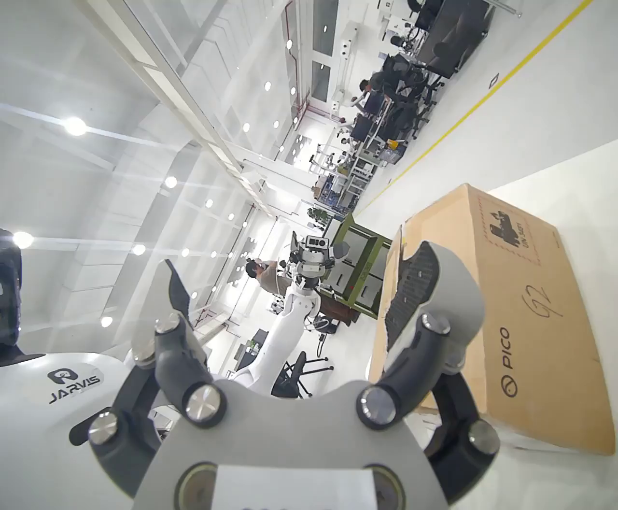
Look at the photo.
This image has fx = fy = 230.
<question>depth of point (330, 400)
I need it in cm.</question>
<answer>5.6</answer>
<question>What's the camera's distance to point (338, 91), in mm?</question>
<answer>6095</answer>
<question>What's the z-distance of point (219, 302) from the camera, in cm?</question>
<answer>652.5</answer>
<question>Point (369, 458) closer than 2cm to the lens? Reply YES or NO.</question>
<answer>NO</answer>
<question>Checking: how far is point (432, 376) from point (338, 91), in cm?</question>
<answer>747.7</answer>
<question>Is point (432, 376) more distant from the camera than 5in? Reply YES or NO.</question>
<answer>NO</answer>
